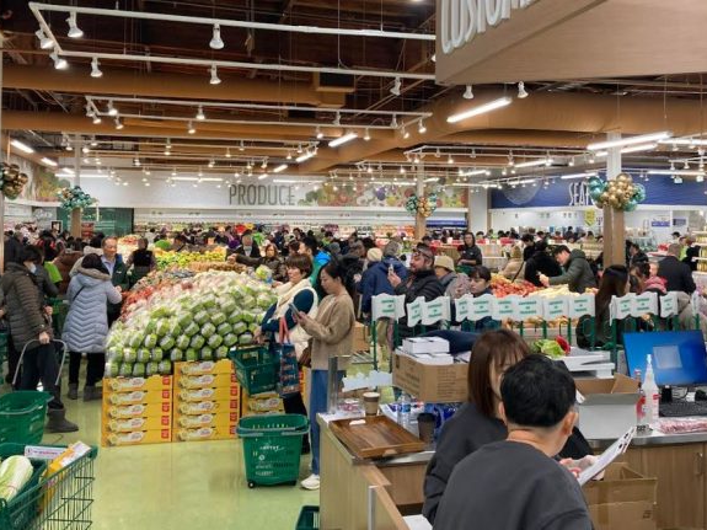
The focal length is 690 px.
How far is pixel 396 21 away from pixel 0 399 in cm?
707

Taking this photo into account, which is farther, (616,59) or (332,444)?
(332,444)

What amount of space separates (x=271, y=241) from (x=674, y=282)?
11369mm

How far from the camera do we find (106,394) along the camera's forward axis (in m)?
6.14

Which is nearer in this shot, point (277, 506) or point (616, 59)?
point (616, 59)

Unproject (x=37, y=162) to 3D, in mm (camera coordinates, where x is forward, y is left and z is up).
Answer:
(23287, 10673, 3447)

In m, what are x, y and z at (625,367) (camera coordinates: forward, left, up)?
(4.43, -1.74, -0.65)

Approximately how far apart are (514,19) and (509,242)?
19.4 metres

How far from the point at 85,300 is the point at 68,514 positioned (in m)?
4.89

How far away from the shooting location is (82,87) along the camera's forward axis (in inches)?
412

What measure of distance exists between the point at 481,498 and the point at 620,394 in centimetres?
205

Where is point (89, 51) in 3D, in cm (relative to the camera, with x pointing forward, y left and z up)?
(1059, 406, 329)

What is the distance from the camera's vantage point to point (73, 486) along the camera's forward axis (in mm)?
2921

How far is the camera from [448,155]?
20721 mm

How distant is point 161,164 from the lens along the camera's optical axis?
2545cm

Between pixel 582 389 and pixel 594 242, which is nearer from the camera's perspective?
pixel 582 389

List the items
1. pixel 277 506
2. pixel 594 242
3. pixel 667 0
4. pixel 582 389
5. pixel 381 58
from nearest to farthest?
pixel 667 0
pixel 582 389
pixel 277 506
pixel 381 58
pixel 594 242

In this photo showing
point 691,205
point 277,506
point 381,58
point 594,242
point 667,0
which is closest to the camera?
point 667,0

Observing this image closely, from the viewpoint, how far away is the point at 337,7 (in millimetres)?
8945

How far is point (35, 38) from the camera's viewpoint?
10.4 m

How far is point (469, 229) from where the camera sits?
1210 inches

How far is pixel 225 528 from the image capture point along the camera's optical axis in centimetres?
453

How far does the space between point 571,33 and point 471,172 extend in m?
21.9
